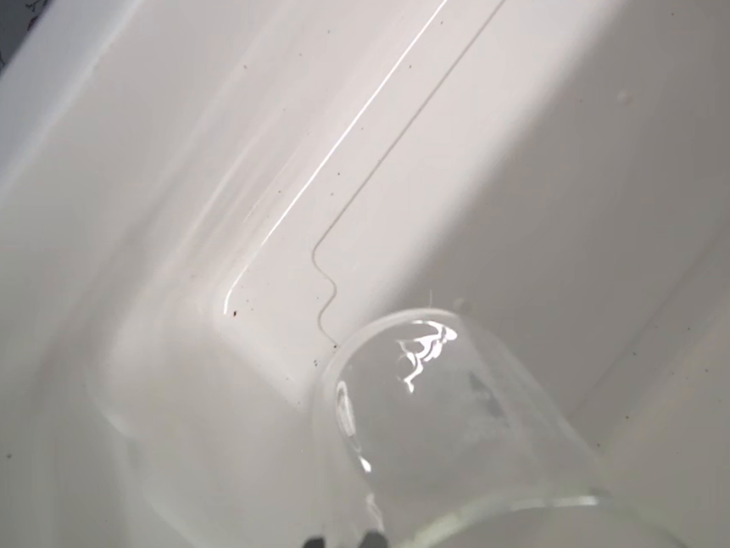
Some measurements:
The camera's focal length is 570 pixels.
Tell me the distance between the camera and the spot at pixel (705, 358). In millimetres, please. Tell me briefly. Somewhere near 264 millimeters.
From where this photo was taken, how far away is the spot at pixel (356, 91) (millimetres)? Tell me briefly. Somewhere near 254 millimeters.
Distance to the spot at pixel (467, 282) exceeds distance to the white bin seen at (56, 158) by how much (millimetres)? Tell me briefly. The gap is 160 millimeters.
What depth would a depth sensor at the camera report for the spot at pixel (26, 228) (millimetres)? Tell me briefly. Around 107 millimeters.
